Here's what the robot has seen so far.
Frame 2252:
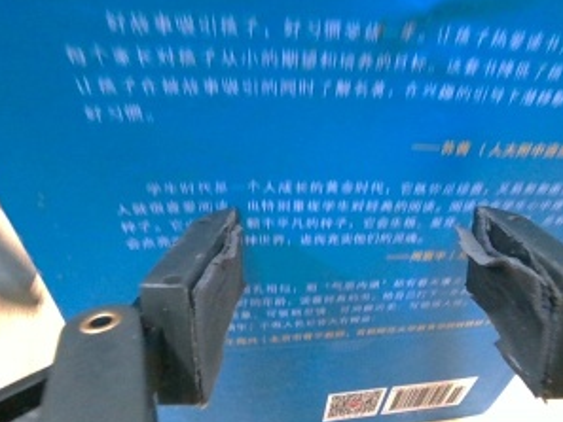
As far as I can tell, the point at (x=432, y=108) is 9 centimetres from the camera.
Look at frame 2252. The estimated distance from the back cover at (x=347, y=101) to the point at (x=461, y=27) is 3 centimetres.
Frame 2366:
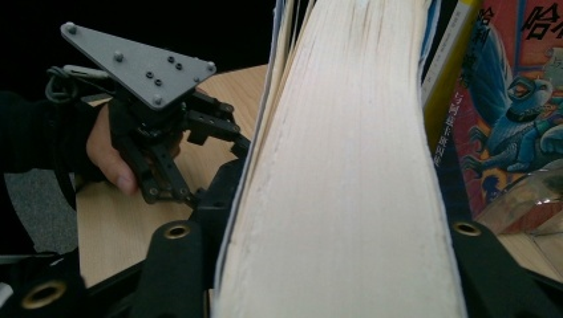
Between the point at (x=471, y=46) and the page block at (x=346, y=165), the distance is 23 centimetres.
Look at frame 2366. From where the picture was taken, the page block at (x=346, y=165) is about 8 centimetres away.
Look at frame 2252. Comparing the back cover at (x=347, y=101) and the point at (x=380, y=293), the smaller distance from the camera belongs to the back cover at (x=347, y=101).
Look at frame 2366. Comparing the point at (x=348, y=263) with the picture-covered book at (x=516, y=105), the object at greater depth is the picture-covered book at (x=516, y=105).
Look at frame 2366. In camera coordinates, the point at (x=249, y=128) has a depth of 42 centimetres.
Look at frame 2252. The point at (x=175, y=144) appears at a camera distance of 9 centimetres.
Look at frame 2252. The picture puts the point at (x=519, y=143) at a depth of 10 centimetres.
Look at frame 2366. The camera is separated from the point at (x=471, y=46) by 23 centimetres.
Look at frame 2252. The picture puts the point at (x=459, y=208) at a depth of 9 centimetres.
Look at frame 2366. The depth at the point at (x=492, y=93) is 24 centimetres.
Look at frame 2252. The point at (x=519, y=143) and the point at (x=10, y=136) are 12 centimetres apart.
